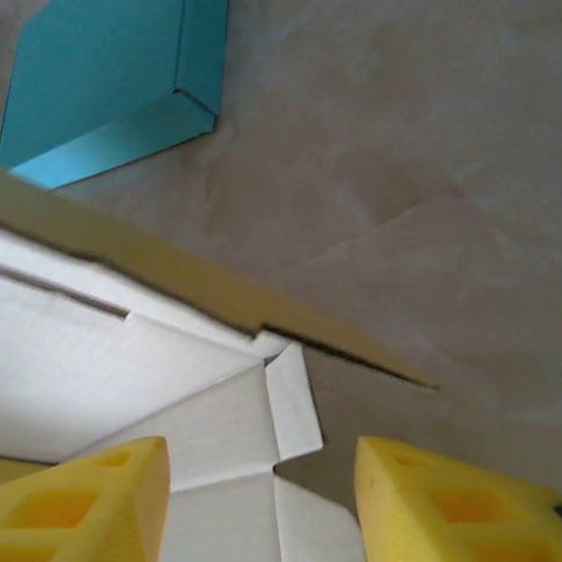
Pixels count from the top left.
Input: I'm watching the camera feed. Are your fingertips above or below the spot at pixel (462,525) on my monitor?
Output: Above.
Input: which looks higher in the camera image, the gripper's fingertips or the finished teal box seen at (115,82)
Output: The finished teal box seen at (115,82).
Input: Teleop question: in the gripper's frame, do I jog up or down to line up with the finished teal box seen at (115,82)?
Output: up
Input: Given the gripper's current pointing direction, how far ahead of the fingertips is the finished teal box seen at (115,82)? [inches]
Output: 8.2
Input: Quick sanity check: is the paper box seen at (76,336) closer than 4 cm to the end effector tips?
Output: No.
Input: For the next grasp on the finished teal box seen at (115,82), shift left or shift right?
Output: left
